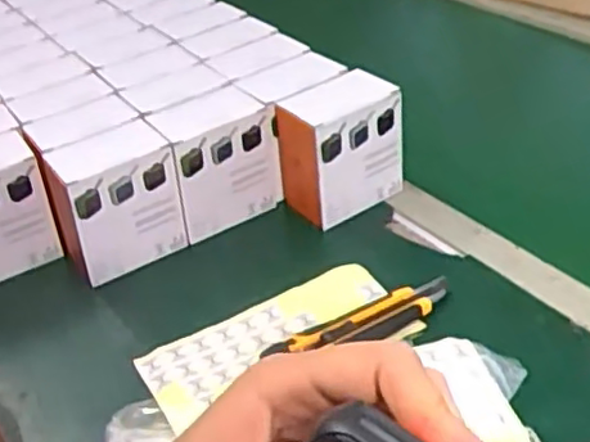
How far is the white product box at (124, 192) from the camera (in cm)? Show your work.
Opposite edges: (91, 137), (140, 268)
True size ≈ 12.6 cm
Size in pixels = √((140 − 91)² + (268 − 137)²) = 140 px
Focal length ≈ 760 px
Depth = focal length × true size ÷ size in pixels = 760 × 12.6 ÷ 140 = 68.4 cm
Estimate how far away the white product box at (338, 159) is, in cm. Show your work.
Opposite edges: (338, 76), (338, 224)
True size ≈ 14.0 cm
Size in pixels = 224 − 76 = 148 px
Depth = focal length × true size ÷ size in pixels = 760 × 14.0 ÷ 148 = 71.9 cm
